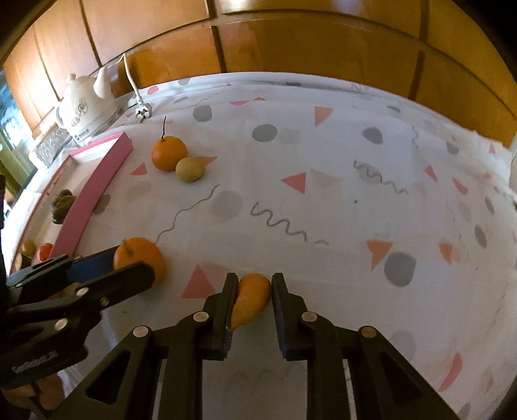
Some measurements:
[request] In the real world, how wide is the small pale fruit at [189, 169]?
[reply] The small pale fruit at [189, 169]: about 2.8 cm.
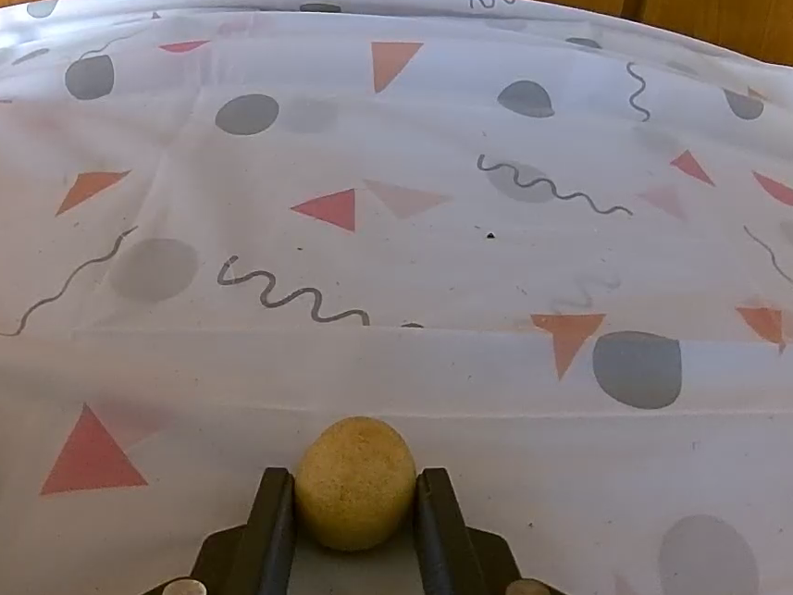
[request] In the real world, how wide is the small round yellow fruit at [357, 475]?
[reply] The small round yellow fruit at [357, 475]: about 2.3 cm.
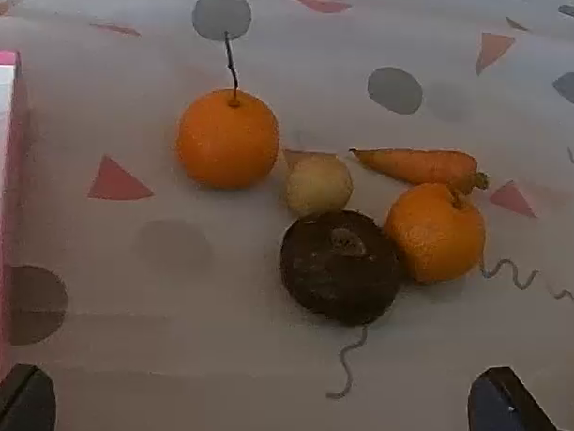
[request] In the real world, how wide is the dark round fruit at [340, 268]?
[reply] The dark round fruit at [340, 268]: about 4.3 cm.
